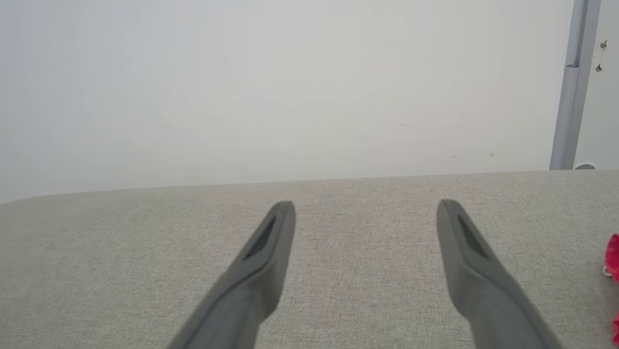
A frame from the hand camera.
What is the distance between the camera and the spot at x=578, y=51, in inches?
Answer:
19.1 in from the camera.
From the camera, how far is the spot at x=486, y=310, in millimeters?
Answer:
Somewhere near 72 mm.
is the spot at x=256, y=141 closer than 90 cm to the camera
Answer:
Yes
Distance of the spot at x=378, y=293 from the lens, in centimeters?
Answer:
That's 27.8 cm.
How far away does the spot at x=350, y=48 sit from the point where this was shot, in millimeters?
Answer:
About 546 mm from the camera.
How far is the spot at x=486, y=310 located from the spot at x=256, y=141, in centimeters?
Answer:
Estimated: 61.1 cm.
